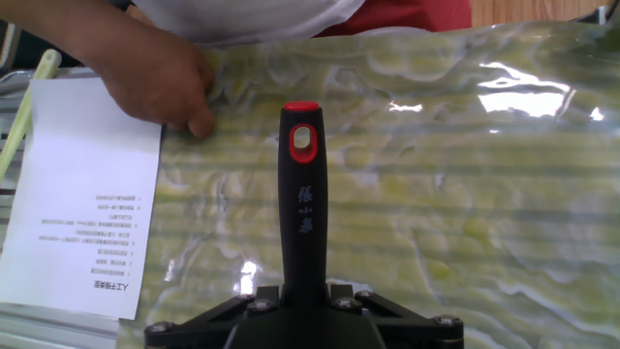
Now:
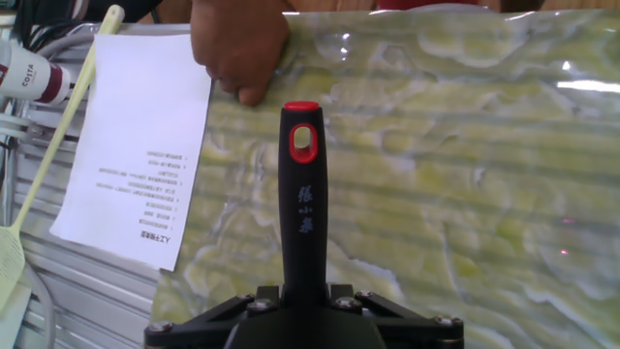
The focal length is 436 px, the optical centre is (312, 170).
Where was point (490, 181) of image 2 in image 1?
[451, 185]
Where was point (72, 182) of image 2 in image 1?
[9, 238]
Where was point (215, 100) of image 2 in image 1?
[167, 135]
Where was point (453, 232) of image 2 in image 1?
[423, 237]
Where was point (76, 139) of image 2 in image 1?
[11, 192]
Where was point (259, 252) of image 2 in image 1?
[228, 286]
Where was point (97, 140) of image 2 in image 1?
[36, 189]
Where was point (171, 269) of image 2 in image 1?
[132, 317]
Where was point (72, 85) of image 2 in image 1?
[4, 136]
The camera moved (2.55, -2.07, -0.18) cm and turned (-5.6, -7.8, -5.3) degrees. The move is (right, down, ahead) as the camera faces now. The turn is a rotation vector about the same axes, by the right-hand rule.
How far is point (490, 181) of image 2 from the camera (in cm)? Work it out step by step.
Same point in image 1: (451, 185)
Lens distortion: small
With the camera's turn undone = (451, 185) rotated by (5.6, 7.8, 5.3) degrees = (520, 158)
Disparity in x = 520 - 490 = 30 px
Pixels from centre = 520 - 312 = 208 px
Depth = (focal length · move right - pixels from centre · move ahead) / disparity = (436 · 2.55 - 208 · (-0.18)) / 30 = (1111.8 - (-37.44)) / 30 = 1149.24 / 30 = 38.3 cm
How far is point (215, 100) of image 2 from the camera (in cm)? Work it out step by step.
Same point in image 1: (167, 135)
Lens distortion: small
With the camera's turn undone = (167, 135) rotated by (5.6, 7.8, 5.3) degrees = (235, 83)
Disparity in x = 235 - 215 = 20 px
Pixels from centre = 235 - 312 = -77 px
Depth = (focal length · move right - pixels from centre · move ahead) / disparity = (436 · 2.55 - (-77) · (-0.18)) / 20 = (1111.8 - 13.86) / 20 = 1097.94 / 20 = 54.9 cm
